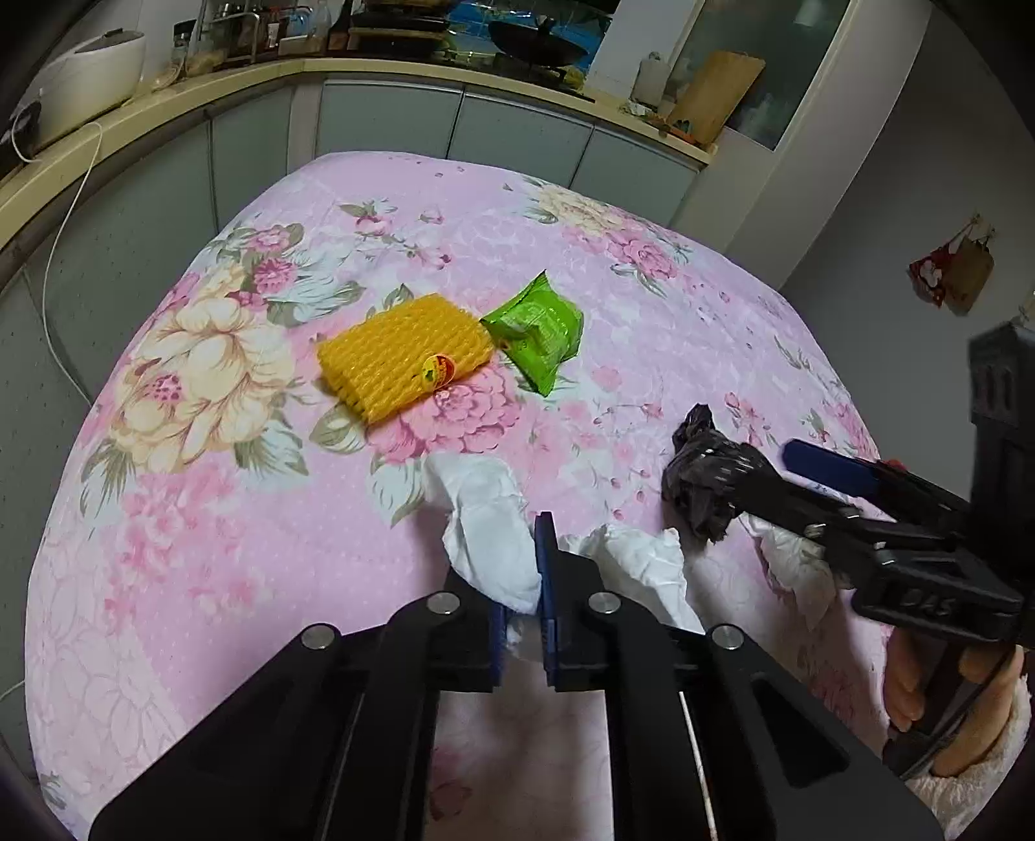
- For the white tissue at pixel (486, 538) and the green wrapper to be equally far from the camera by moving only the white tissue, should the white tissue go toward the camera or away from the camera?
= away from the camera
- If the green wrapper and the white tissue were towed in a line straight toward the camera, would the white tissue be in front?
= yes
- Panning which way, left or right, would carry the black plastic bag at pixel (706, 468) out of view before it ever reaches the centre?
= left
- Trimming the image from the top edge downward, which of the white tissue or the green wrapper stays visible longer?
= the white tissue
